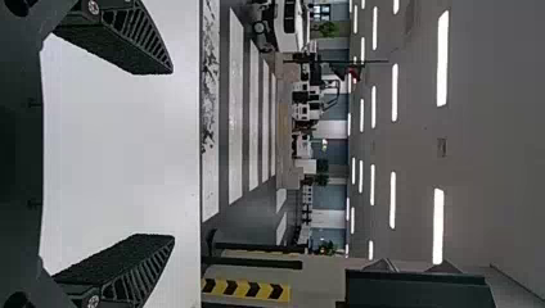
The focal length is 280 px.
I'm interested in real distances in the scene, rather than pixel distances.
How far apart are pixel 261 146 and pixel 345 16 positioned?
11327mm

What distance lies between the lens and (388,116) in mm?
6713

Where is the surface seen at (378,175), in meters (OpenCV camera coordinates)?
(2.834, 0.625, 7.775)

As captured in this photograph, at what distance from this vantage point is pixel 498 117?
2640mm

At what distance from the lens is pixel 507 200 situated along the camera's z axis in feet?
8.13

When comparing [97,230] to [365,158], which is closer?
[97,230]

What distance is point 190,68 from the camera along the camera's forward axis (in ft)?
1.91

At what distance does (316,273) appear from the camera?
8.366ft

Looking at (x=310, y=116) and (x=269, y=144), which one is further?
(x=310, y=116)

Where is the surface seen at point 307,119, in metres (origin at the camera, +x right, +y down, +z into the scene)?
(1.063, -1.130, 9.605)

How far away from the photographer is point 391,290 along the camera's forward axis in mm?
1459

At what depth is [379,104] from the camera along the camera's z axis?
7.77m

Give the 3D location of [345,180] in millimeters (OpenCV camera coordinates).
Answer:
(3454, 1396, 14142)

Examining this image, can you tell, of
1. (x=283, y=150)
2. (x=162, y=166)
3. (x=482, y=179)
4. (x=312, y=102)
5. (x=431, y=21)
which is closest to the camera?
(x=162, y=166)

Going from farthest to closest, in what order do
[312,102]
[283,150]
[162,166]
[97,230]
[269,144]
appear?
[312,102], [283,150], [269,144], [162,166], [97,230]

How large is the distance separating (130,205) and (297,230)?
12.85 meters

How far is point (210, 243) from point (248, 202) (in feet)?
4.86

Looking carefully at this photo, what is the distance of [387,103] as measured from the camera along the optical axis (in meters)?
6.92

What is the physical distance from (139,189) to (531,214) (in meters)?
2.89

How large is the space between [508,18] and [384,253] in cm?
567.2

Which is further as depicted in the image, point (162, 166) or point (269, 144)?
point (269, 144)

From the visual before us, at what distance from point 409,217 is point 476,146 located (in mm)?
2471

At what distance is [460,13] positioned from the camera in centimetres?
335.9
